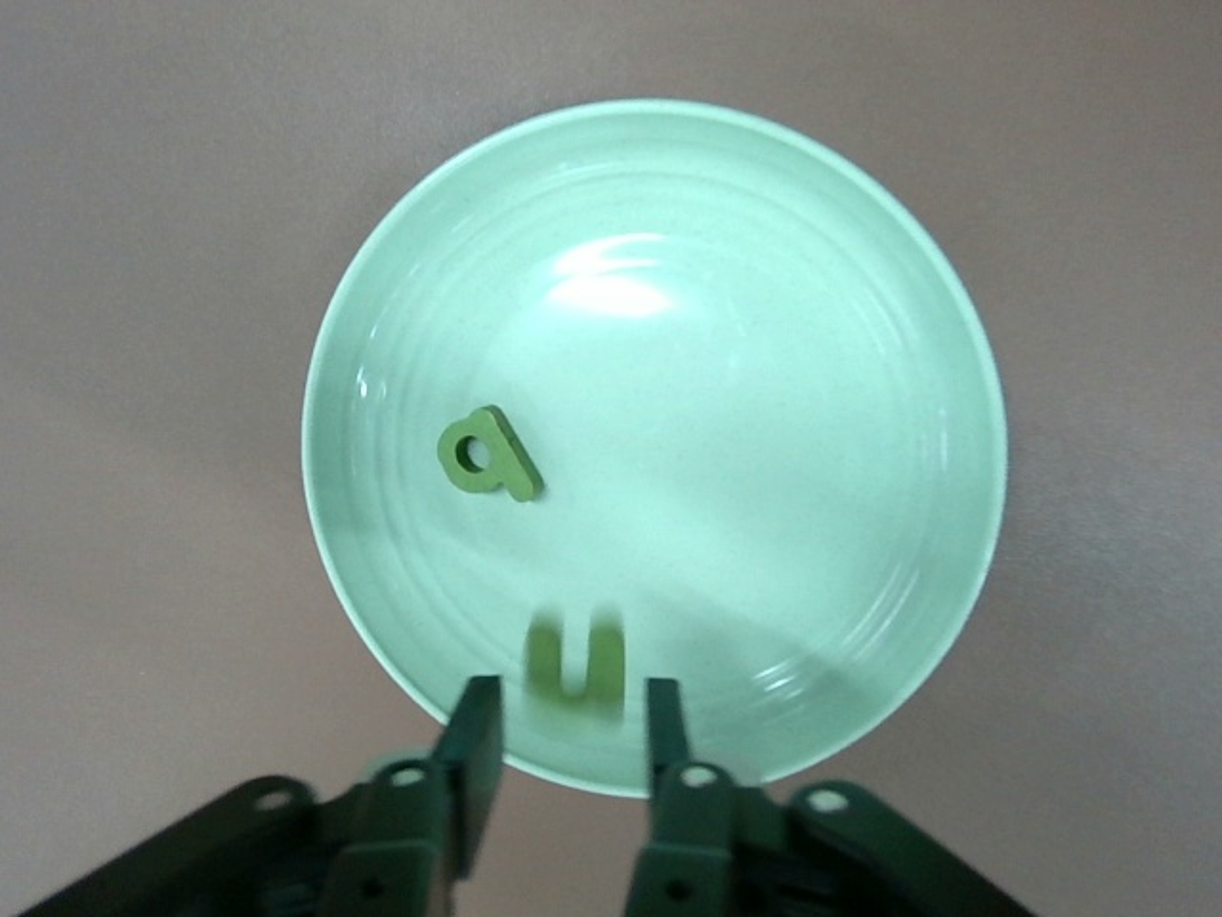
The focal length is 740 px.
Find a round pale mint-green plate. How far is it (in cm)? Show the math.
Location: (722, 342)
Edges: (305, 484), (1001, 405)
Apparent span = √((1001 - 305)² + (484 - 405)²) = 700 px
Real span ≈ 19.7 cm
Depth = focal length × real span / apparent span = 740 × 19.7 / 700 = 20.8 cm
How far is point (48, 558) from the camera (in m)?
0.274
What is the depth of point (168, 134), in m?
0.238
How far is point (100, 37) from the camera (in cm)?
23.5
